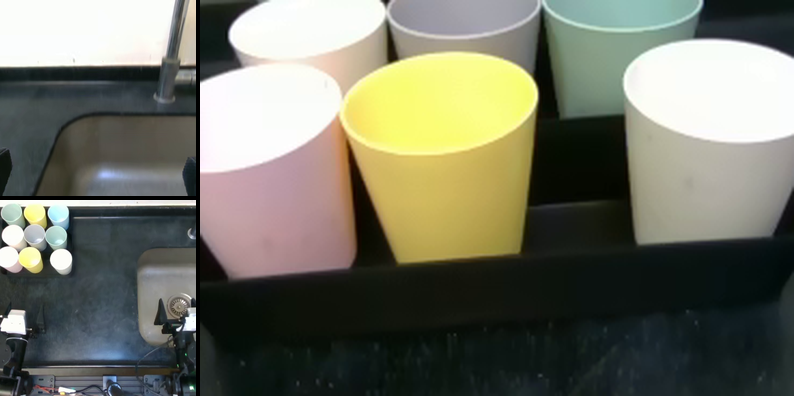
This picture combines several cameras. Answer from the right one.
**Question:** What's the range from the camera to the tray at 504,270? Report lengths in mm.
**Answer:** 266 mm from the camera.

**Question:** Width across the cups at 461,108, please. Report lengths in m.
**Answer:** Just about 0.063 m.

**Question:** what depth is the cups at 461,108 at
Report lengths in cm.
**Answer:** 30.1 cm, roughly.

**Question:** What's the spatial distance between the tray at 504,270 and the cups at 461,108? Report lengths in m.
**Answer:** 0.076 m

